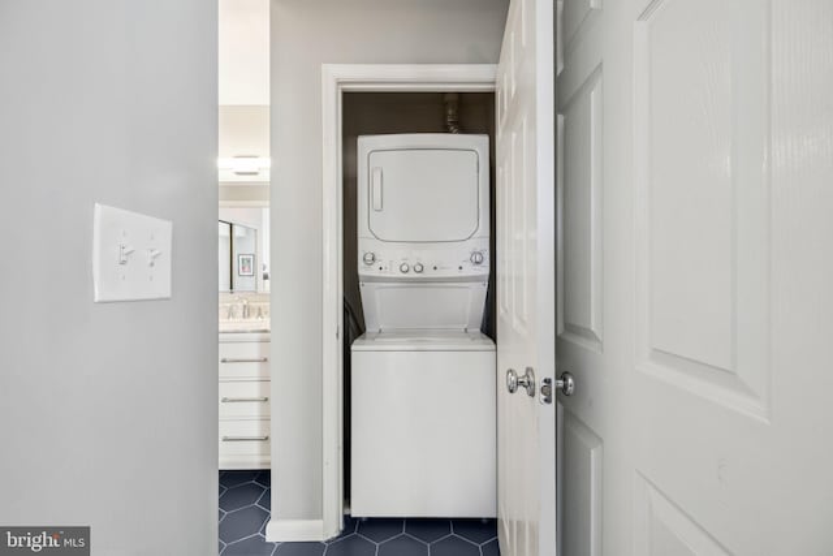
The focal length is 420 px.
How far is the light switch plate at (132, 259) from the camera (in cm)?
58.4
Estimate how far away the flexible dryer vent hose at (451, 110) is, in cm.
276.2
